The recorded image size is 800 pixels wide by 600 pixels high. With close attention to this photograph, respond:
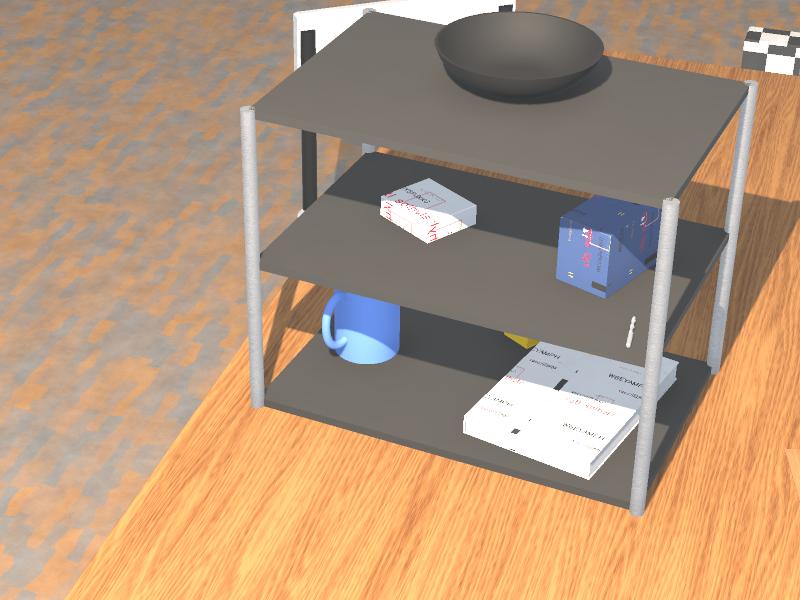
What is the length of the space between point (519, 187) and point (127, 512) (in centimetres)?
61.3

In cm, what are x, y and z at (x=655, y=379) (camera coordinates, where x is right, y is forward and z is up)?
(26.2, 177.5, -8.2)

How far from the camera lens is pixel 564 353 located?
207.5 cm

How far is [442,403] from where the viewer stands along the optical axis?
79.75 inches

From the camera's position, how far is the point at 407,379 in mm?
2067

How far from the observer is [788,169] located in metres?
2.567

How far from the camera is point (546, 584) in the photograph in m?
1.774

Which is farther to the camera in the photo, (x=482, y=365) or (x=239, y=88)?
(x=239, y=88)

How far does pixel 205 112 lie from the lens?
182.99 inches

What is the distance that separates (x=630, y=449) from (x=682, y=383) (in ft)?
0.504

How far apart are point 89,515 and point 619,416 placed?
1.503 m

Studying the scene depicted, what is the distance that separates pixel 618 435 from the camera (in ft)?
6.408

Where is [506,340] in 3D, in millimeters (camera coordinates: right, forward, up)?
(132, 2142, -50)

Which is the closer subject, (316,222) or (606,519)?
(606,519)

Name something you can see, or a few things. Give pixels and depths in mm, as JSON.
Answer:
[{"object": "bowl", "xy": [518, 53], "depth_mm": 1942}]

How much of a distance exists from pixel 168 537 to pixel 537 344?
52.7 centimetres

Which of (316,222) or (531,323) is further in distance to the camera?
(316,222)

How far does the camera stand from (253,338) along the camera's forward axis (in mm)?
1977
